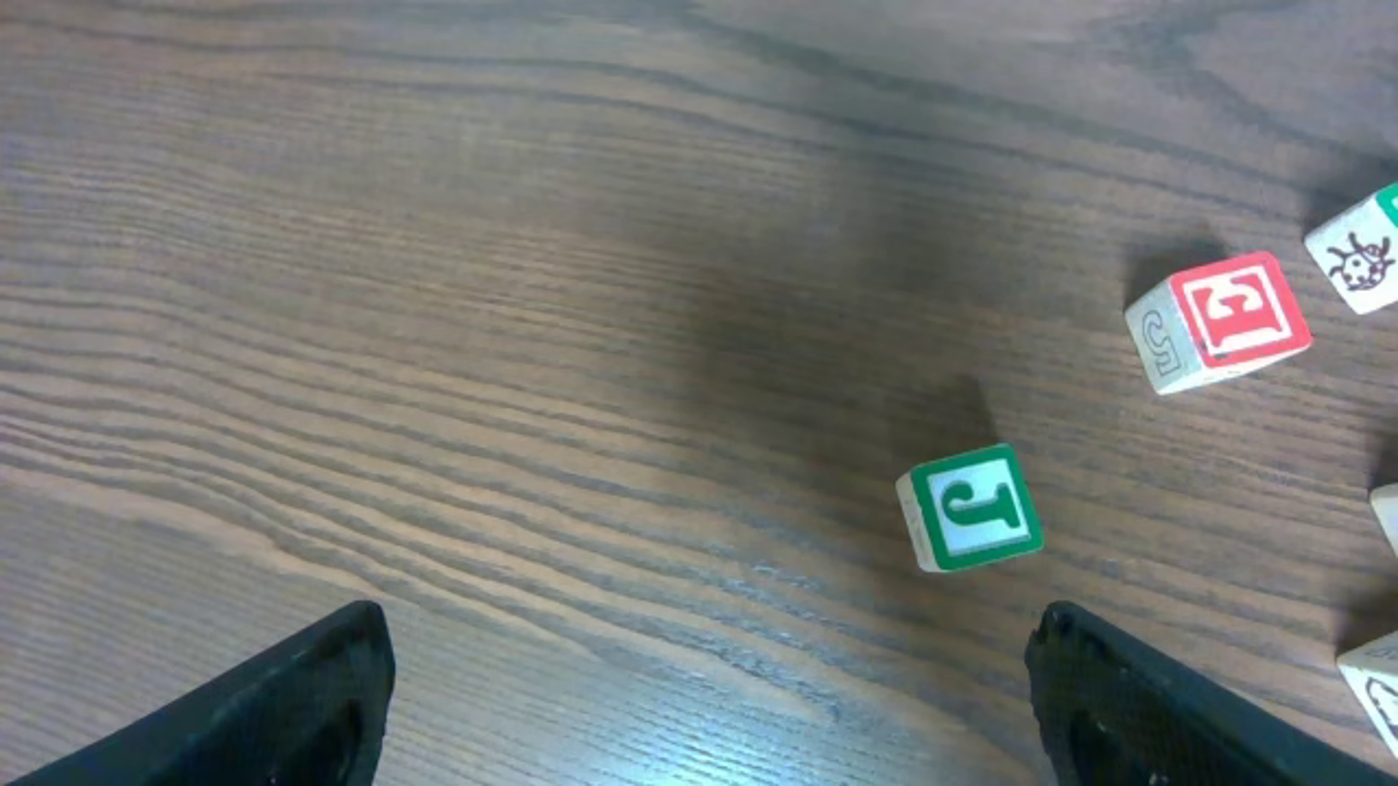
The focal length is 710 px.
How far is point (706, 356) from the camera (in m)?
0.246
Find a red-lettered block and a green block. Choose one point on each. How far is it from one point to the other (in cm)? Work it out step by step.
Red-lettered block: at (1215, 324), depth ≈ 19.8 cm
Green block: at (964, 492), depth ≈ 19.7 cm
Difference across the image ≈ 8.6 cm
Depth difference = 19.8 − 19.7 = 0.1 cm
Total distance = √(difference across the image² + depth difference²) = √(8.6² + 0.1²) = 8.6 cm
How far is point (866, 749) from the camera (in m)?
0.213
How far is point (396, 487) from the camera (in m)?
0.250
